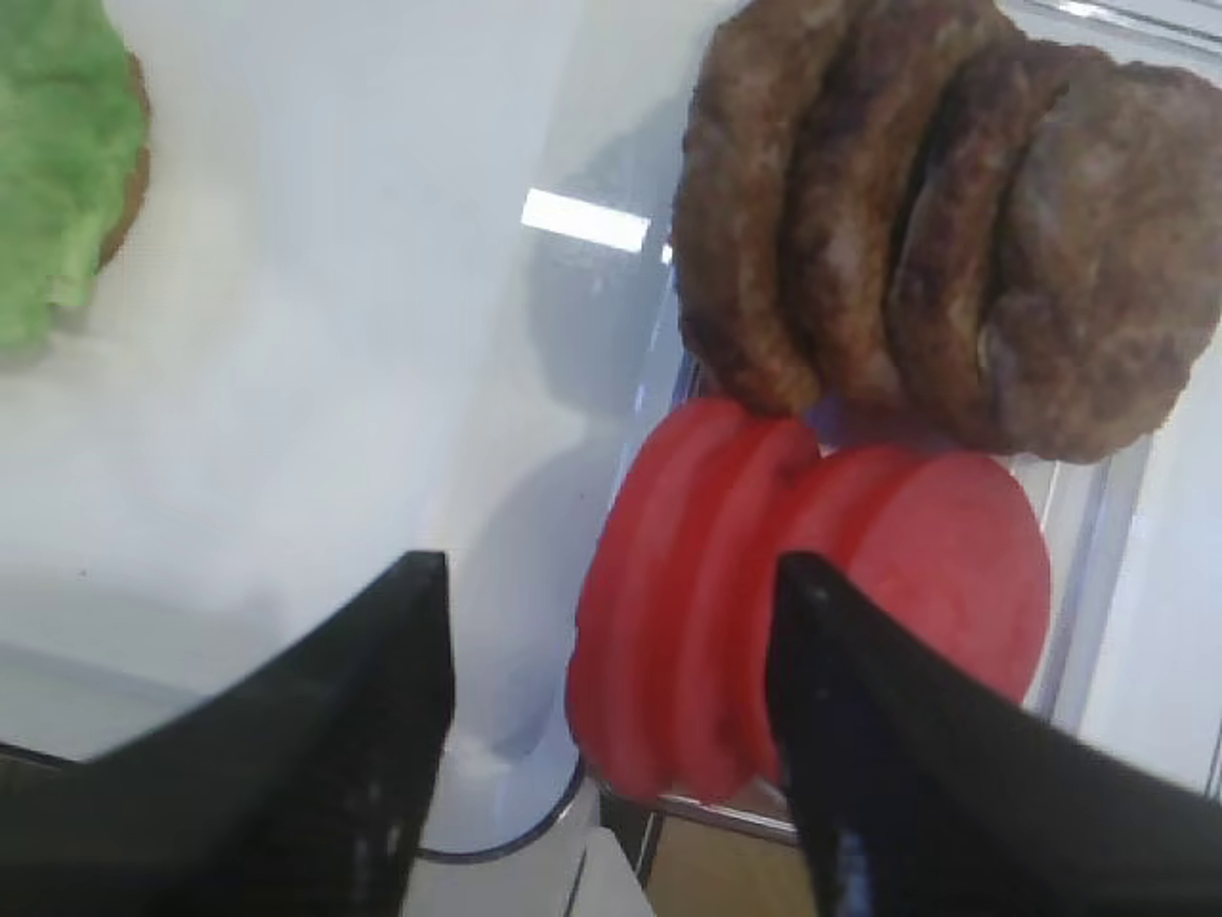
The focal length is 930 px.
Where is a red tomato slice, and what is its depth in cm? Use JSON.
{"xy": [652, 505], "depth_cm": 16.9}
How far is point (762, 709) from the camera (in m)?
0.189
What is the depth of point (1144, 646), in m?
0.248
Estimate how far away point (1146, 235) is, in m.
0.205
